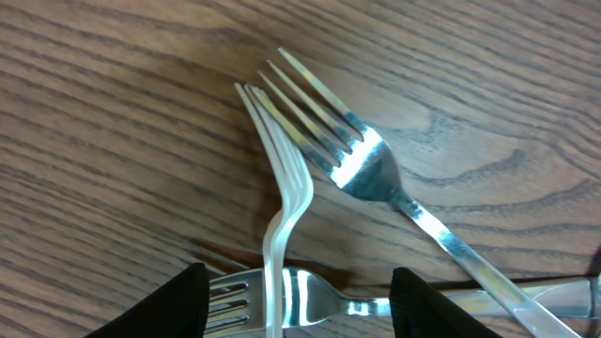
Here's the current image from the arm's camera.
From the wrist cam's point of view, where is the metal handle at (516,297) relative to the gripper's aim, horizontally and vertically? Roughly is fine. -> Right 9 cm; down 3 cm
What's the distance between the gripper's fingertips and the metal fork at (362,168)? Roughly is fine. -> 5 cm
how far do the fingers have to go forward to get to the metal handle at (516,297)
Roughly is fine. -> 2 cm
